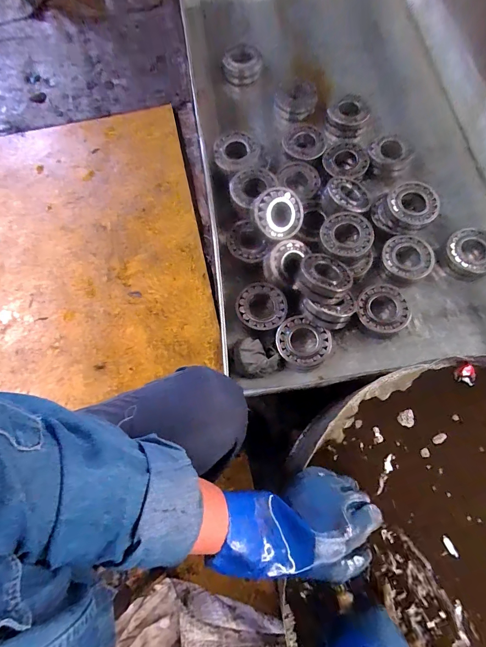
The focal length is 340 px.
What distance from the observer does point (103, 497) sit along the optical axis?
0.240 meters

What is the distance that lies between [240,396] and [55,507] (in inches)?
8.80

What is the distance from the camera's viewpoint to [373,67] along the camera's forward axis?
1.100 metres

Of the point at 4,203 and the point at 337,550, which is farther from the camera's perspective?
the point at 4,203

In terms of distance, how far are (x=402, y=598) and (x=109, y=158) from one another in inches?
59.01

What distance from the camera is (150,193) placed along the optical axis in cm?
111.2

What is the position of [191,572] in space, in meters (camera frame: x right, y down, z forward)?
(-0.111, 0.537, 0.722)

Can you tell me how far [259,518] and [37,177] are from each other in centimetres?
139.0

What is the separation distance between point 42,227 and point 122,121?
59.9 centimetres

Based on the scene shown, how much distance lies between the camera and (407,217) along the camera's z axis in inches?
29.51

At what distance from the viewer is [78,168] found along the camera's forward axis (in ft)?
4.014

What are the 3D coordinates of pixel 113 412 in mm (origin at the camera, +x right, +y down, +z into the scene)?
(-148, 101, 382)

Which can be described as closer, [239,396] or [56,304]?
[239,396]

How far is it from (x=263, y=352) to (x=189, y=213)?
0.592 m

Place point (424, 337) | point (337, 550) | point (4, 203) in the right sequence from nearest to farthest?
point (337, 550) → point (424, 337) → point (4, 203)

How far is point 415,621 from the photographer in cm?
42.9

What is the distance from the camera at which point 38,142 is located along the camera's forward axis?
1.298m

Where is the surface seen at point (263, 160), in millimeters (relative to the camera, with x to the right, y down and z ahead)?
(51, -416, 853)

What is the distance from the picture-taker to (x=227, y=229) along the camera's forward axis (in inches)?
33.70

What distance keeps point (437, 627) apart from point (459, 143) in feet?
3.040

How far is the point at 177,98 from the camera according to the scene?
1394 millimetres

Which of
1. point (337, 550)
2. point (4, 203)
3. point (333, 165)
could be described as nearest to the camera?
point (337, 550)

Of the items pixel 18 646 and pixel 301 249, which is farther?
pixel 301 249
